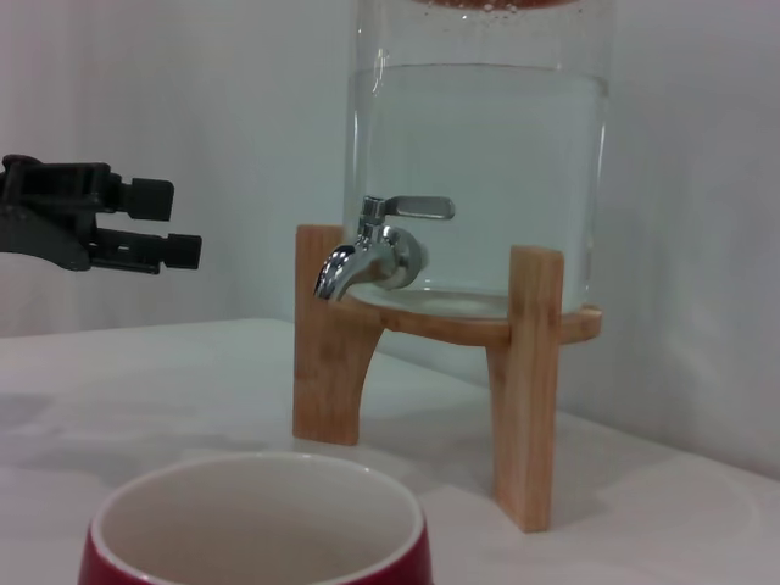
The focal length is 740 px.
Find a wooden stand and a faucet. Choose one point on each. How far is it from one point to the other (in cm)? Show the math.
Wooden stand: pixel (336, 334), depth ≈ 48.8 cm
Faucet: pixel (385, 256), depth ≈ 40.5 cm
Gap across the image ≈ 5.8 cm
Depth gap = 48.8 - 40.5 = 8.3 cm
Total distance = √(gap across the image² + depth gap²) = √(5.8² + 8.3²) = 10.1 cm
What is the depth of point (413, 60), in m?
0.399
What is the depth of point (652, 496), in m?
0.463
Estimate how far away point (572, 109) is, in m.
0.400
